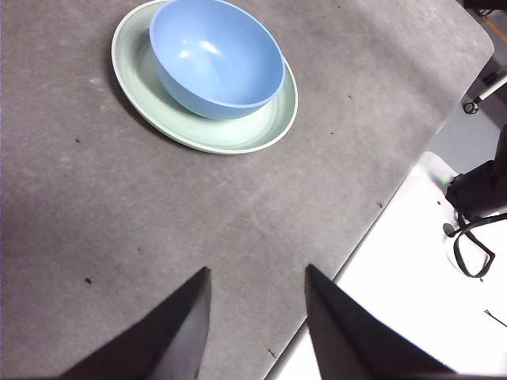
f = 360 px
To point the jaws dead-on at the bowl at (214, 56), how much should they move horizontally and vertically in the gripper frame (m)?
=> Left 0.052 m; up 0.070 m.
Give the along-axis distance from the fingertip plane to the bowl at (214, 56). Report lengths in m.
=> Approx. 0.334 m.
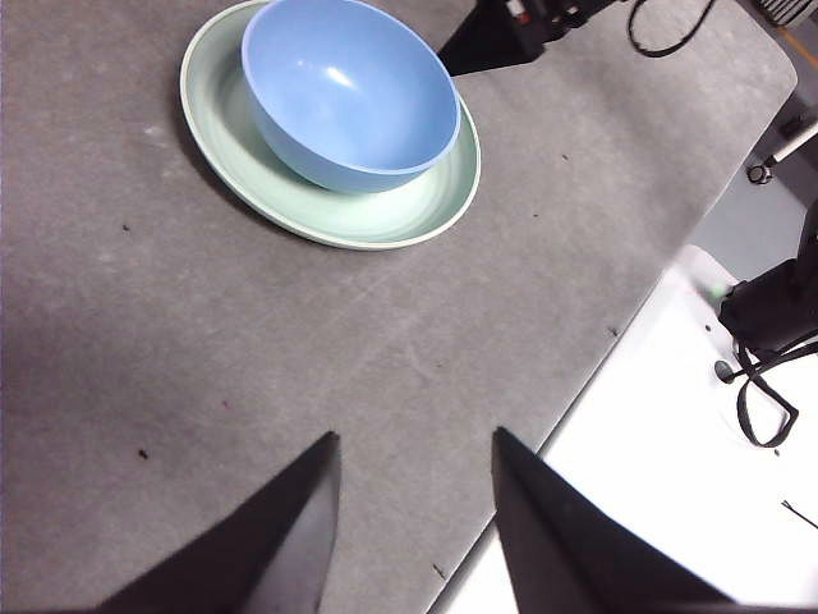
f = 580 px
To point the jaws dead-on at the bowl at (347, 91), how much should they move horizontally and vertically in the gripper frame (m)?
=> Left 0.051 m; up 0.070 m.
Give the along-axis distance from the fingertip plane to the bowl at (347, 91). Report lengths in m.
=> Approx. 0.333 m.
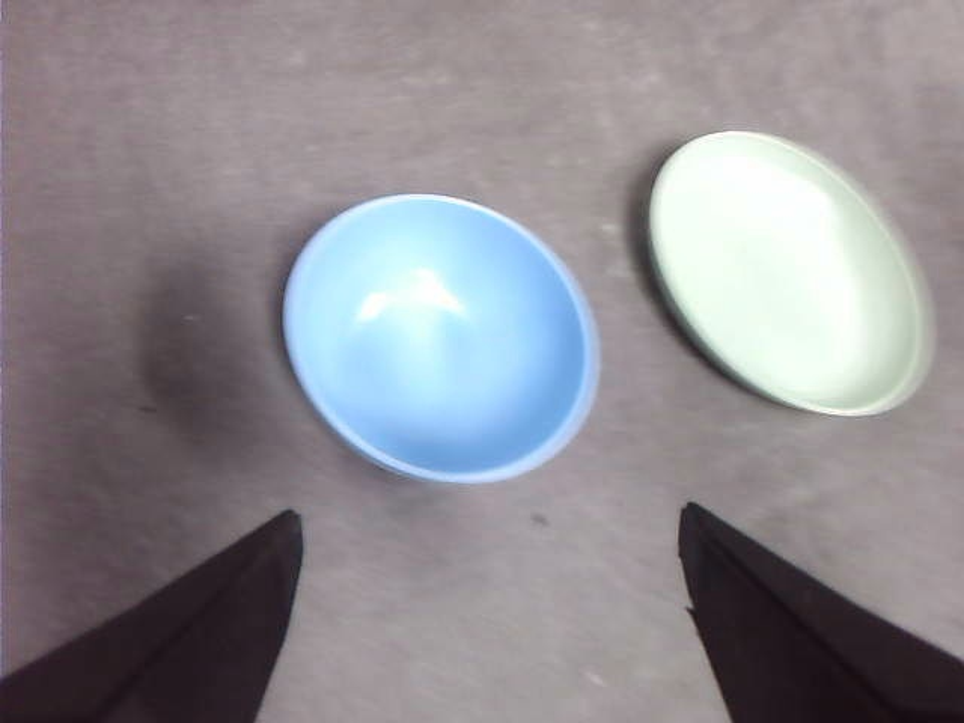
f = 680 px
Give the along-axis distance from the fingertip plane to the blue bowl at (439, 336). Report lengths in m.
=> Approx. 0.224 m.
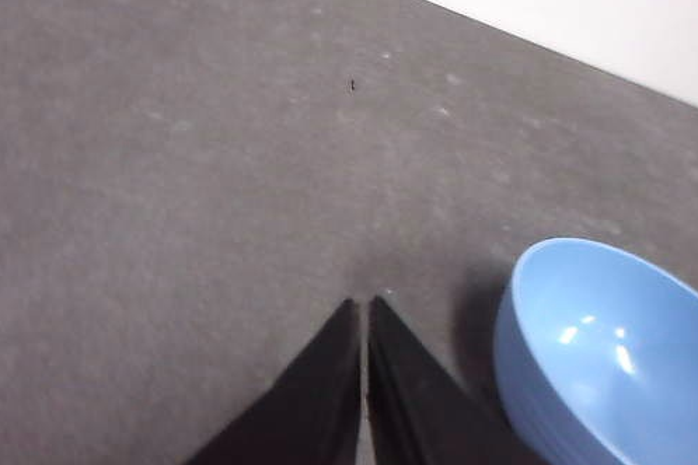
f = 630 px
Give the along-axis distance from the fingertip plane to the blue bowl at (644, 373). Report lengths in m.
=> Approx. 0.149 m.
